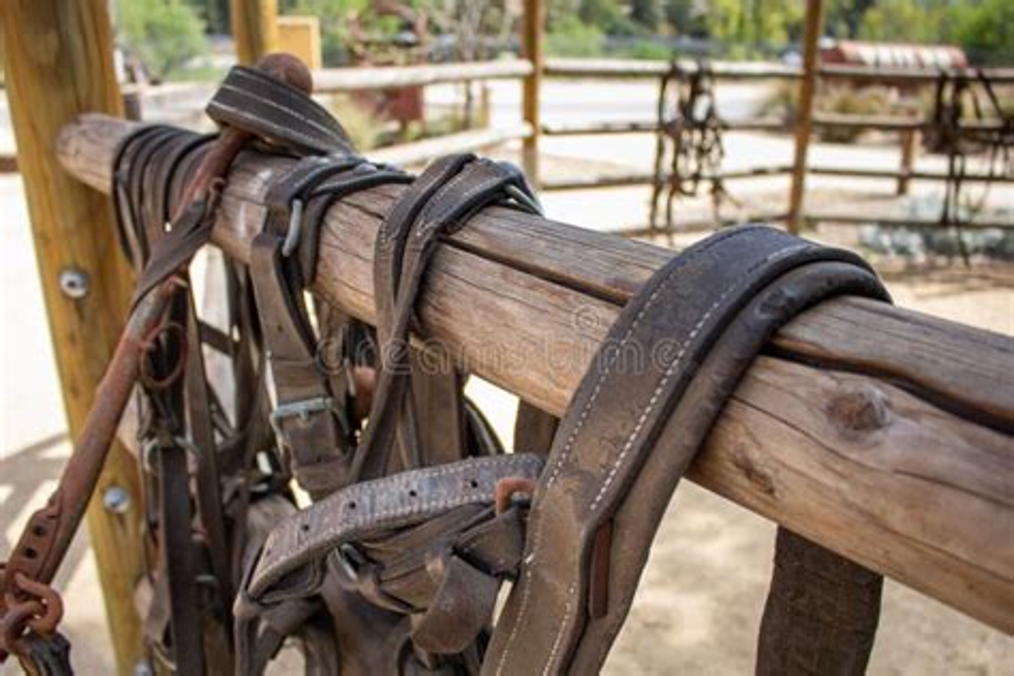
- The leather billet strap near column 289, row 315 and the metal buckle near column 304, row 413: distance? (Unit: centimeters)
= 7.0
- How wide do my fingers need to spread to hold the leather billet strap near column 289, row 315? (Unit: centimeters)
= 3.3
- How long is the metal buckle near column 304, row 413 physically? (Unit: centimeters)
= 4.8
- Report the depth value at the leather billet strap near column 289, row 315. (Unit: centimeters)
= 95.6
- Find the depth of the metal ring near column 152, row 347. (Unit: centimeters)
= 116.5
- Length of the metal ring near column 152, row 347? (Unit: centimeters)
= 6.0
- How far does the metal buckle near column 304, row 413 lie from the point of view of this shot? (Unit: centimeters)
= 96.2
